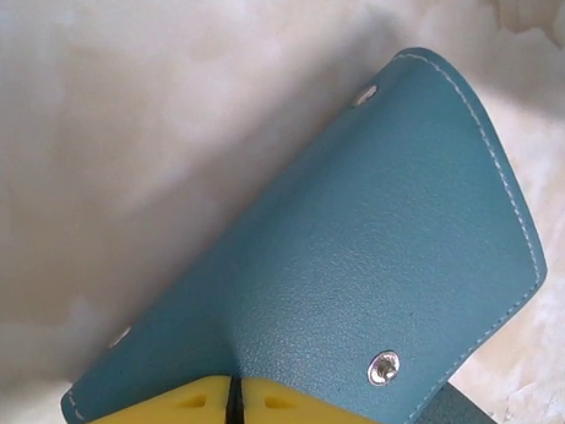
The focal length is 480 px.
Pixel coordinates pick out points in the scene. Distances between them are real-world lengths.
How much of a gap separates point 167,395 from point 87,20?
0.066 m

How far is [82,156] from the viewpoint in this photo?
0.087m

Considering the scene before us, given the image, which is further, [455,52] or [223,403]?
[455,52]

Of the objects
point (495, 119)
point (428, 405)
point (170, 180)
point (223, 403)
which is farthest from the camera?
point (495, 119)

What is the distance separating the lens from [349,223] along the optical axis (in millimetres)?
99

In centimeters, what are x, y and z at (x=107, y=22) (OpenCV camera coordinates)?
(-3.1, -3.4, 8.4)

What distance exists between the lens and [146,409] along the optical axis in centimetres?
7.3

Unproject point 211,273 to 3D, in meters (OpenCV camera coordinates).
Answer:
(-0.014, 0.012, 0.092)

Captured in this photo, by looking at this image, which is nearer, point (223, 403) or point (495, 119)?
point (223, 403)

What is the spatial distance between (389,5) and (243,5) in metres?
0.041

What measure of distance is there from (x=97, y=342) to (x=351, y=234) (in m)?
0.057

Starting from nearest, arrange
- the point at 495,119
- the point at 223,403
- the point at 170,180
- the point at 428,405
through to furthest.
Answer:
the point at 223,403 → the point at 170,180 → the point at 428,405 → the point at 495,119

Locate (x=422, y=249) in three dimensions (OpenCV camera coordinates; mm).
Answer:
(30, 8, 109)

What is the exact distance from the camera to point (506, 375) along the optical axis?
20.5 cm

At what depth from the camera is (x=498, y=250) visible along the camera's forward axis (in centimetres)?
12.0

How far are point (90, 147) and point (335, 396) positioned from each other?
2.86 inches

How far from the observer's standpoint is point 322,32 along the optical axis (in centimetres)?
11.1

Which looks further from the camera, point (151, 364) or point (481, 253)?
point (481, 253)

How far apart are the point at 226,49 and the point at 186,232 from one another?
0.128 feet

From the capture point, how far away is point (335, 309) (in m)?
0.100

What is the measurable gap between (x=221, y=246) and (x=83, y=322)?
32 millimetres

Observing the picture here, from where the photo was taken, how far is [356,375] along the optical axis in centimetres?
10.7

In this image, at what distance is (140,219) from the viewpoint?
0.316 ft
